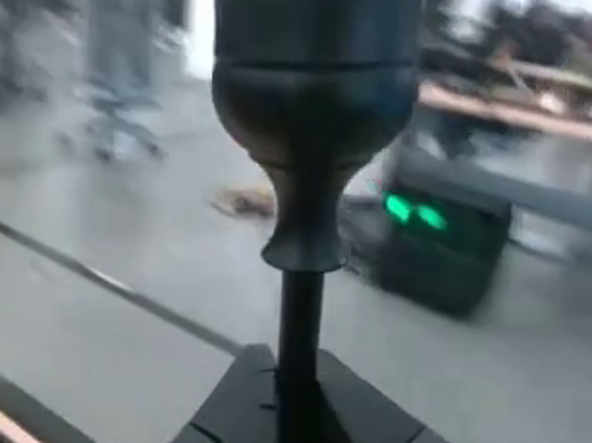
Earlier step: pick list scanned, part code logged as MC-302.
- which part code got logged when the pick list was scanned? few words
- Part code MC-302
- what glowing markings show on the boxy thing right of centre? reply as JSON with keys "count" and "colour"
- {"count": 2, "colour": "green"}
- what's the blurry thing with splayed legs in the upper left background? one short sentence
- It looks like an office chair.
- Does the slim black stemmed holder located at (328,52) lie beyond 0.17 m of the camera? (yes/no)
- no
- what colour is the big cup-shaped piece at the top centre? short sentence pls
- It is black.
